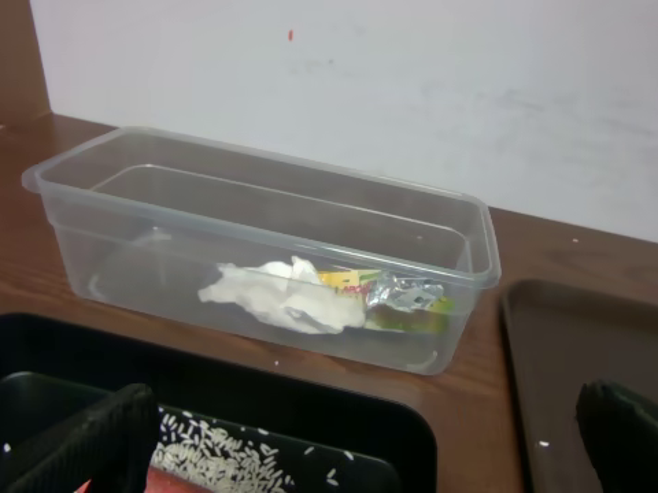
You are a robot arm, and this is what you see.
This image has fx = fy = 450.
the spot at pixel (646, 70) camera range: 475 mm
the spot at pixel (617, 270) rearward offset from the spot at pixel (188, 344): 158 mm
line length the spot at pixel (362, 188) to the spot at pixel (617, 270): 330 mm
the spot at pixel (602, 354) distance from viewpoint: 356 mm
